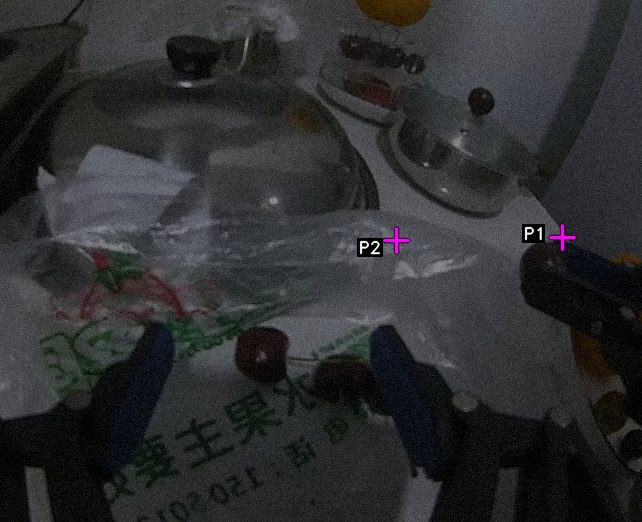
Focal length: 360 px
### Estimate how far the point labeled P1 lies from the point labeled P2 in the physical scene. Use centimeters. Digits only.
35.1

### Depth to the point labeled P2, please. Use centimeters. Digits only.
16.5

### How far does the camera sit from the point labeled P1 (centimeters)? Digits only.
38.0

